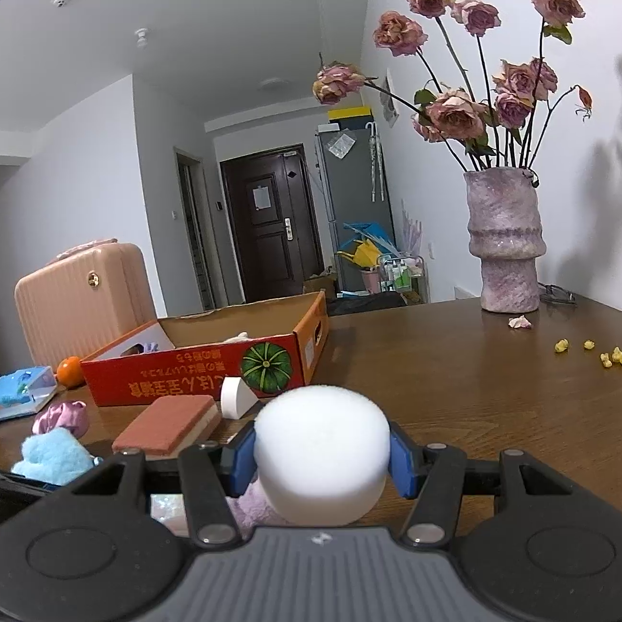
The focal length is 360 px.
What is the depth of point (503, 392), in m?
0.312
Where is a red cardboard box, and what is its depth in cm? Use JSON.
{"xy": [278, 359], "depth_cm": 37.3}
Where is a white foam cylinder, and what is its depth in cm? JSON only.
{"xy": [323, 441], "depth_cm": 11.5}
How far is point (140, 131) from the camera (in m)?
2.340
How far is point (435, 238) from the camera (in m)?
1.691
